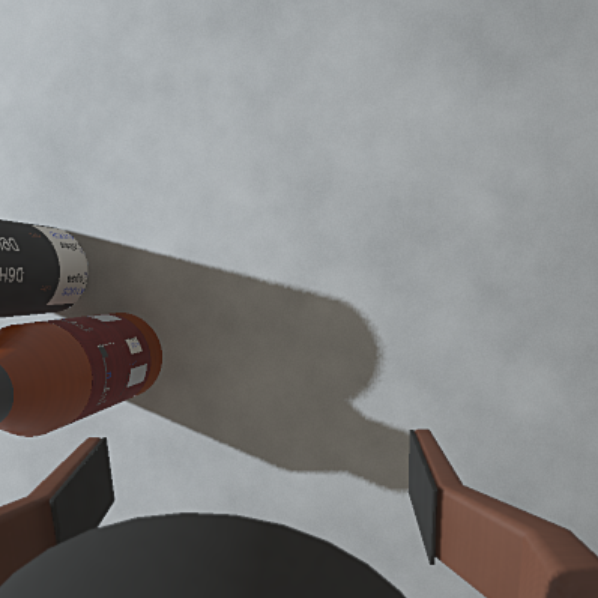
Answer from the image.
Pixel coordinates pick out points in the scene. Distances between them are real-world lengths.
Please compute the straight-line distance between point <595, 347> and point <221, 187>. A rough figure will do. 9 inches
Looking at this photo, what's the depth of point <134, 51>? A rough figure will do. 13 inches
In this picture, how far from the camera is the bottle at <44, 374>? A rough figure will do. 10 inches
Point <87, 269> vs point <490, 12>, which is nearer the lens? point <490, 12>
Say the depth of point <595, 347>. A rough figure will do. 11 inches
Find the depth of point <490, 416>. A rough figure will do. 12 inches
